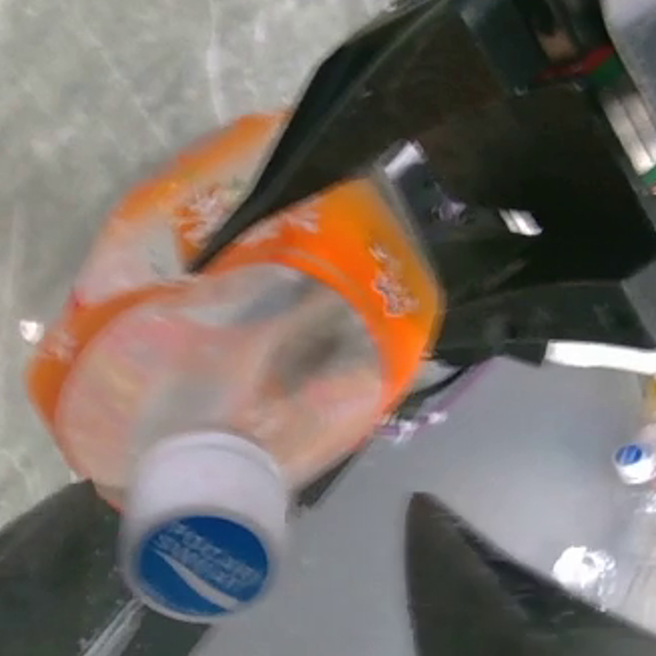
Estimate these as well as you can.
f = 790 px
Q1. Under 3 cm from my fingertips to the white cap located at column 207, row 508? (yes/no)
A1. yes

